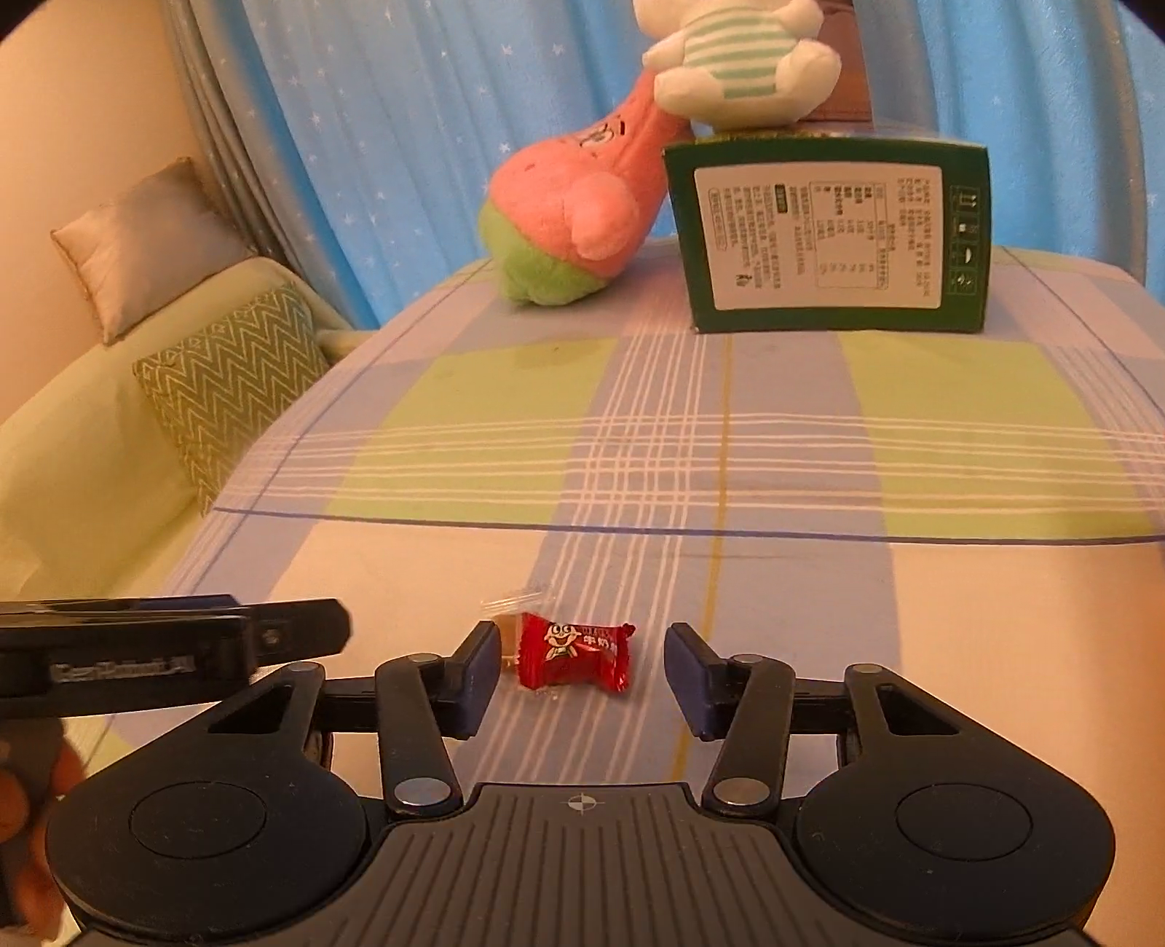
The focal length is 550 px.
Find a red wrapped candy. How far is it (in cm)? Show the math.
Position in the image: (572, 650)
Endpoints: (517, 650), (629, 661)
Size in pixels = √((629 − 517)² + (661 − 650)²) = 113 px
Real size ≈ 3.7 cm
Depth = focal length × real size / size in pixels = 550 × 3.7 / 113 = 18.0 cm
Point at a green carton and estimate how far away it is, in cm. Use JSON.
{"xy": [834, 237], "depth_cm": 27.1}
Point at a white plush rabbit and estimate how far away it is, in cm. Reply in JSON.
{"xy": [736, 62], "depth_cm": 23.5}
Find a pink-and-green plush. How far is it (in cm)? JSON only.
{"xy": [574, 218], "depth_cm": 34.7}
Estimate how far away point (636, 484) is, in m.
0.252
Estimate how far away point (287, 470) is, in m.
0.347
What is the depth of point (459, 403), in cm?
34.7
